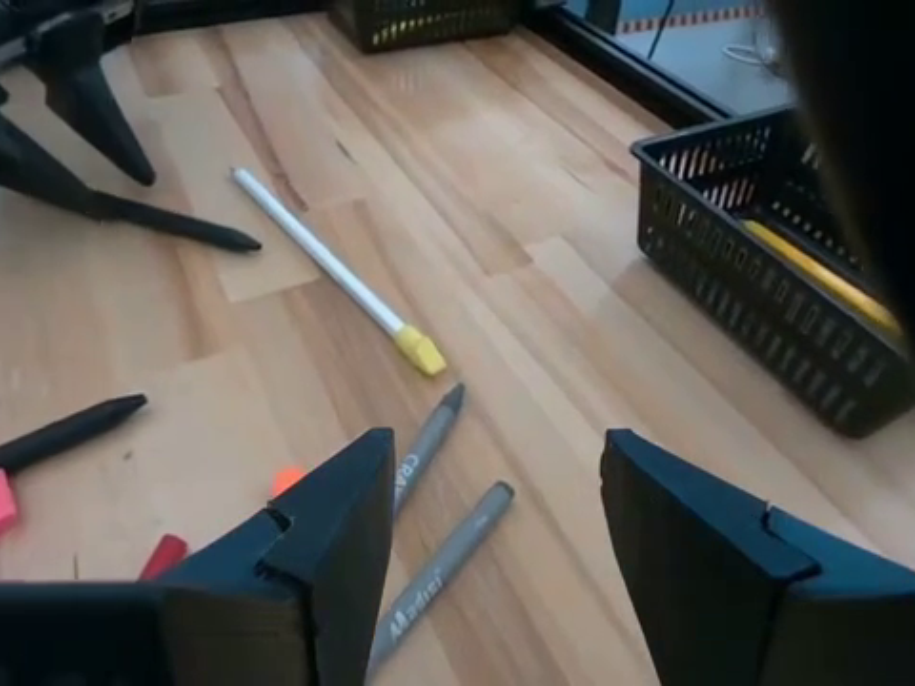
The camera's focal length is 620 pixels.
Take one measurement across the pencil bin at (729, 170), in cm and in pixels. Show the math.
True size ≈ 14.3 cm
Opposite edges: (696, 128), (831, 427)
Size in the image = √((831 − 696)² + (427 − 128)²) = 328 px
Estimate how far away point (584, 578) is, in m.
0.195
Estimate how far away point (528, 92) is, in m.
0.422
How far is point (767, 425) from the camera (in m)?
0.240
